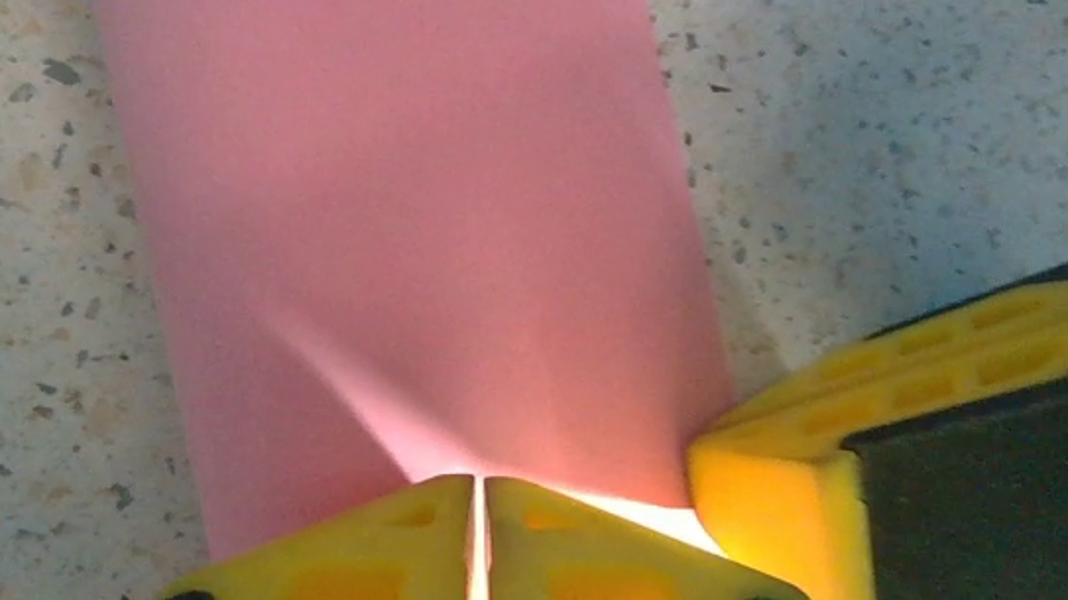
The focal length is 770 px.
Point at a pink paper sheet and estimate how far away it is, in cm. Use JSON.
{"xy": [404, 150], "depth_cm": 12.0}
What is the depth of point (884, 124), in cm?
15.1
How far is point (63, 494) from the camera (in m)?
0.10
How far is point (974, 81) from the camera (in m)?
0.16
